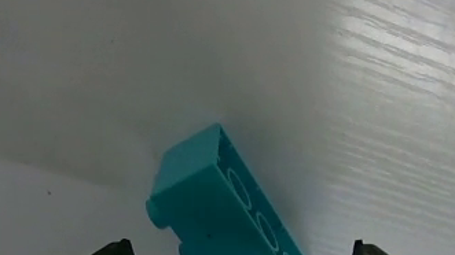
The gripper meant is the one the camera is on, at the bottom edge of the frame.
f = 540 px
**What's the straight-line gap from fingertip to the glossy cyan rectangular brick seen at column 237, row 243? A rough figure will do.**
Roughly 1cm.

